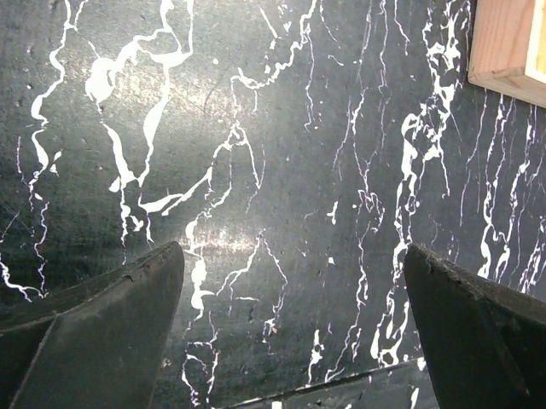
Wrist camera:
The picture puts the surface at column 31, row 184 at a depth of 16.9 cm.
The surface at column 266, row 190 is at a depth of 22.9 cm.
Checking the surface at column 244, row 91 against the surface at column 506, row 106, the one with less depth is the surface at column 244, row 91.
